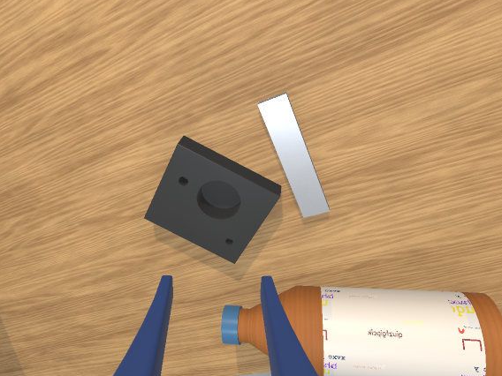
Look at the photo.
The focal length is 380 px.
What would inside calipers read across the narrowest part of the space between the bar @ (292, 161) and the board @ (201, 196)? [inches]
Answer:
~0.3in
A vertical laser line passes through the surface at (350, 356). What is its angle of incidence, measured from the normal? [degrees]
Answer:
~21 deg
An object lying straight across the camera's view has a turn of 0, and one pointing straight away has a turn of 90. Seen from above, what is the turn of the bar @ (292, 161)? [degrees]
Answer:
~68 deg
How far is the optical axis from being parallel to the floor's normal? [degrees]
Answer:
~30 deg
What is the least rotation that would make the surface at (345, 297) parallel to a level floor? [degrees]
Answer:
~85 deg
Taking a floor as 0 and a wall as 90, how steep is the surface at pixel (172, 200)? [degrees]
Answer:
~0 deg
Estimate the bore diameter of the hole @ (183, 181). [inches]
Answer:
~0.3in
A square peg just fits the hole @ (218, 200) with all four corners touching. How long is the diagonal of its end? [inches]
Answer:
~1.3in
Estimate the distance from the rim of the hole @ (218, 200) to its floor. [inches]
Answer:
~0.6in
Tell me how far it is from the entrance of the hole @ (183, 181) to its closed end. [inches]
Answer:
~0.4in
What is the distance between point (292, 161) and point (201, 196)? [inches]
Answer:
~3.0in
